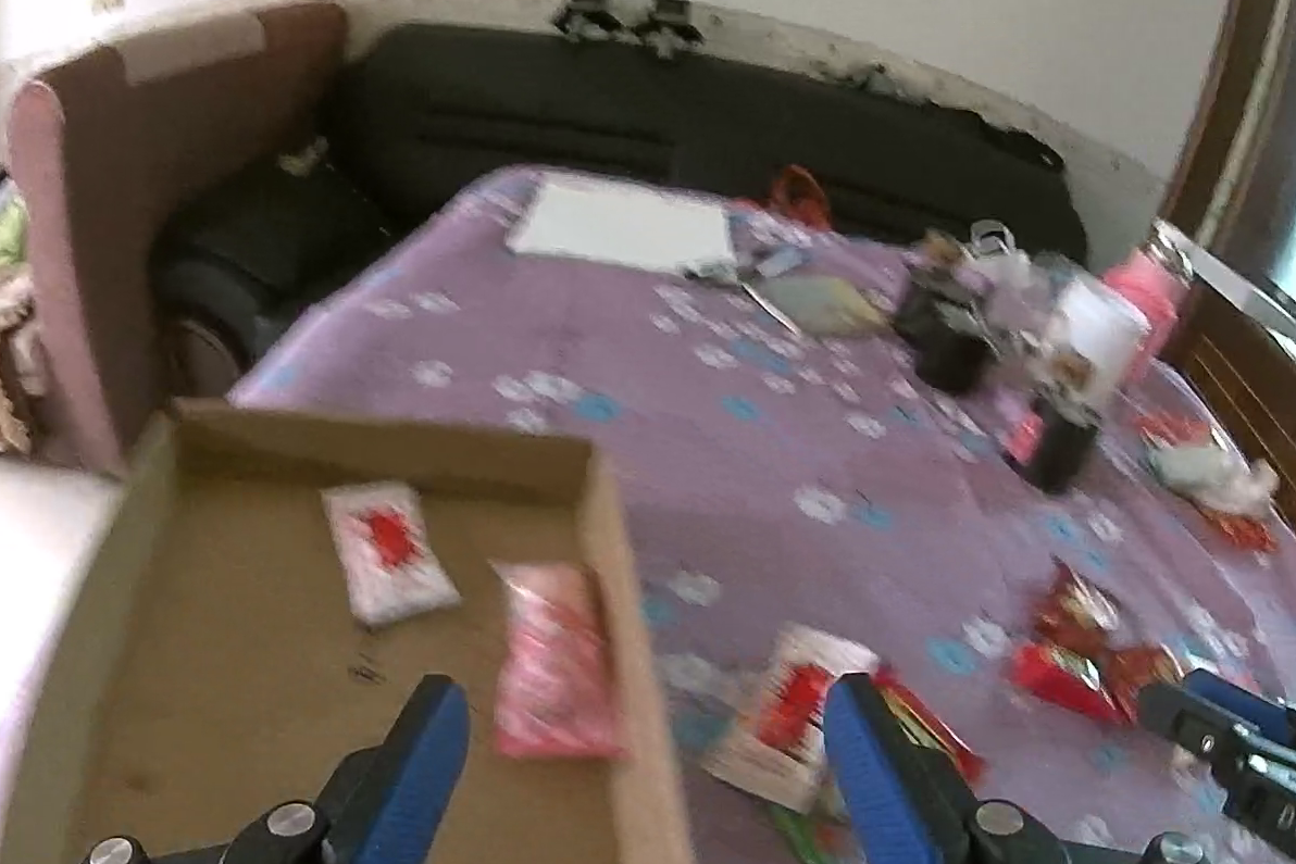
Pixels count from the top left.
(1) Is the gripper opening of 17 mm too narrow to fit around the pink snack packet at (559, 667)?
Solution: yes
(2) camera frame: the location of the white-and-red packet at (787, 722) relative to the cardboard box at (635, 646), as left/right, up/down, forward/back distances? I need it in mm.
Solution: 55 mm right, 32 mm down, 10 mm forward
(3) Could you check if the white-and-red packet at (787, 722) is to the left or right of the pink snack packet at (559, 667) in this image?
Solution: right
